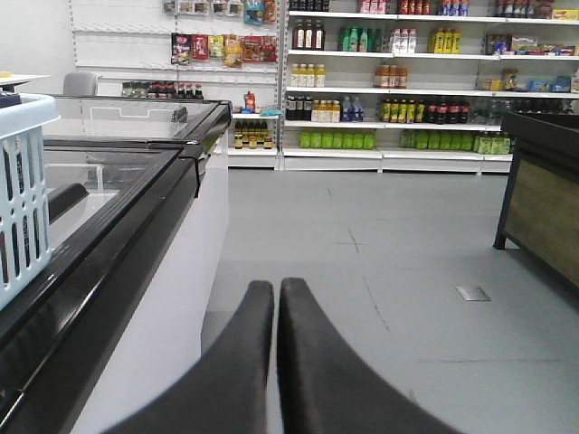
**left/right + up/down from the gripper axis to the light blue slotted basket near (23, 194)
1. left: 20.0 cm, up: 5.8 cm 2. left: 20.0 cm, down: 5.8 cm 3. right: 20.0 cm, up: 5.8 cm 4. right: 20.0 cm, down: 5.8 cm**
2.

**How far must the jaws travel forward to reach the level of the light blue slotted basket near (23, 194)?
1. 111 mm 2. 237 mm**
2.

